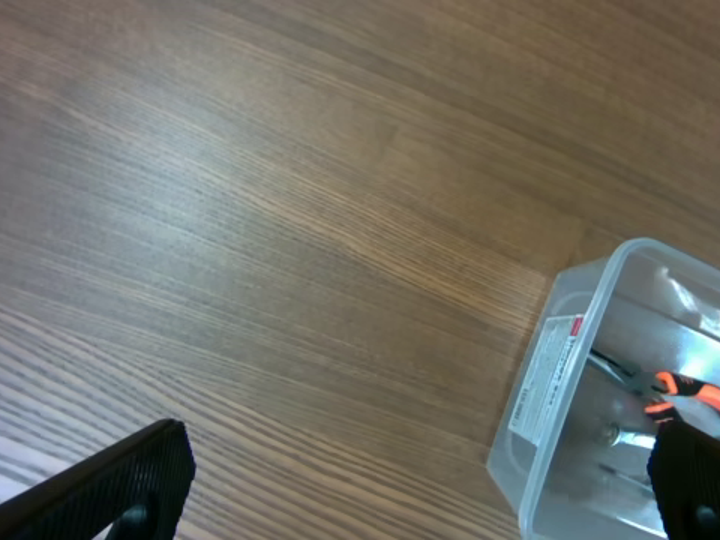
In this picture, the black-and-orange handle near (680, 384) is left of the gripper or right?
right
How far should I advance the hand so its fingertips are level with the black-and-orange handle near (680, 384) in metres? Just the number.
0.222
